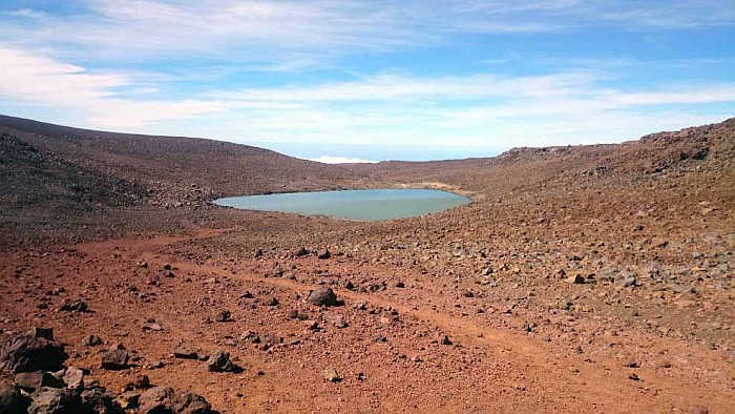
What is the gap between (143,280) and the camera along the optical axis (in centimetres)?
1291

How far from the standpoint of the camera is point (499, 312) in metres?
10.9

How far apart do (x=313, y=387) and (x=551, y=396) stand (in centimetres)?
329

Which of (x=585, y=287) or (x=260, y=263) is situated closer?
(x=585, y=287)

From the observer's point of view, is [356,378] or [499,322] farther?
[499,322]

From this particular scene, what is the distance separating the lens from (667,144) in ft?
91.5

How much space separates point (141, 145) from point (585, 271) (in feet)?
191

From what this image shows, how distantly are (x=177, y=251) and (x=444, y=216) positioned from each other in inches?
435

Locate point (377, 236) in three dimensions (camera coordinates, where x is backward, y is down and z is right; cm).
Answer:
(-1995, 116, 39)

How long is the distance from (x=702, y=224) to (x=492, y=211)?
26.7 feet

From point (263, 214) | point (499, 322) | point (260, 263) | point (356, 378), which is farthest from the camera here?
point (263, 214)

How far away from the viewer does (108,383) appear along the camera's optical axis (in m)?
6.63

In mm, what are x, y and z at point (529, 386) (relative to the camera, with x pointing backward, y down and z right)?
(-7434, 2576, 2334)

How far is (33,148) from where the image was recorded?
114 ft

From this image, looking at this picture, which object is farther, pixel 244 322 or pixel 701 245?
pixel 701 245

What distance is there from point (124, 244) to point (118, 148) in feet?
135

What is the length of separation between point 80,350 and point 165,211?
2382 cm

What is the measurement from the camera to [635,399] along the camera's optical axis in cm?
709

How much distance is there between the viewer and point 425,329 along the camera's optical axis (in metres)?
9.62

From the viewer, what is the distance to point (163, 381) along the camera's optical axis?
22.7ft

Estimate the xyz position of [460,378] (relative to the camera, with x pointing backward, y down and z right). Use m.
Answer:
(-7.58, 2.52, 1.36)

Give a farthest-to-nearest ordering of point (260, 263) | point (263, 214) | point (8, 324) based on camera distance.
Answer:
point (263, 214) > point (260, 263) > point (8, 324)

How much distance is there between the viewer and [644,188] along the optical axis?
19.3 meters
